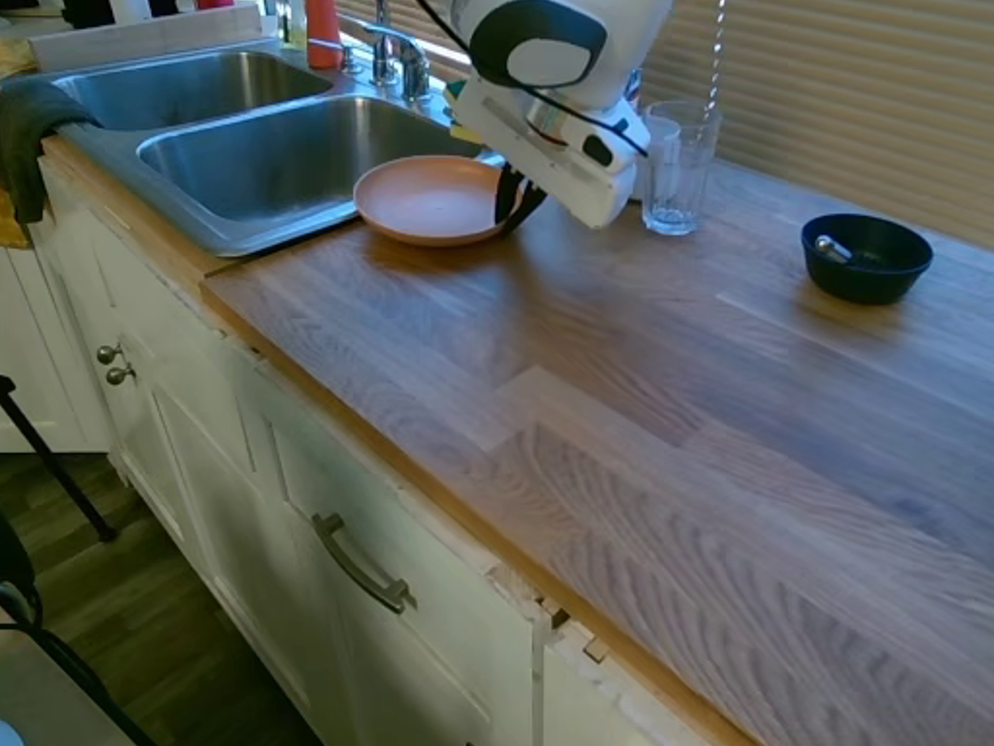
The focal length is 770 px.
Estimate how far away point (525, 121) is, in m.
0.737
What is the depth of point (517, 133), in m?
0.747
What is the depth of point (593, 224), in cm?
75.1
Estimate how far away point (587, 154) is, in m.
0.693
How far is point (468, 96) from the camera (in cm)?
75.7
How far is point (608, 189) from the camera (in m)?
0.711
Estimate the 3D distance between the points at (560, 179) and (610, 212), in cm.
6.1
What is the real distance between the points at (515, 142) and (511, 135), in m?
0.008
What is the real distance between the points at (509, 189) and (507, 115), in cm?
8.5
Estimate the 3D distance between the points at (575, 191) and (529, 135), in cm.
7.1
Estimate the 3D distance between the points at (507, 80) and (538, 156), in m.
0.158
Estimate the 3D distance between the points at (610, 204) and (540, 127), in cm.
9.8
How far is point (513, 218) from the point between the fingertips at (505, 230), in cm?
3.5
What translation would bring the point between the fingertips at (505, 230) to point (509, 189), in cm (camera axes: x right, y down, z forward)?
0.6, -3.9, -5.0
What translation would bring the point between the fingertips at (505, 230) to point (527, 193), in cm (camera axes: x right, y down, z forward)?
2.5, -3.3, -6.1
